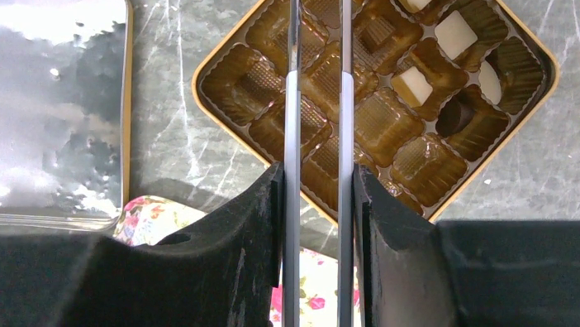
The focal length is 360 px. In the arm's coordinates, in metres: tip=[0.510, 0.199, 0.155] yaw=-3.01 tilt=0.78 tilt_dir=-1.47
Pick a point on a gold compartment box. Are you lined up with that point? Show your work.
Gold compartment box: pixel (235, 79)
Where the gripper would land if it went straight down: (323, 136)
Gap right in the picture ≈ -0.066 m
Gap up in the picture ≈ 0.043 m
Picture right, in the arm's axes = (cos(yaw), sin(yaw)) = (cos(-3.01), sin(-3.01)) = (-0.991, -0.131)
Picture up, in the arm's axes = (-sin(yaw), cos(yaw)) = (0.131, -0.991)
Move = gap right · picture right + gap up · picture up = -0.066 · (-0.991, -0.131) + 0.043 · (0.131, -0.991) = (0.071, -0.034) m
New position = tip + move = (0.510, 0.199) + (0.071, -0.034) = (0.581, 0.165) m
Length of the move = √(0.071² + (-0.034)²) = 0.079 m
Lined up (within 0.02 m)? 0.079 ≥ 0.02, so no
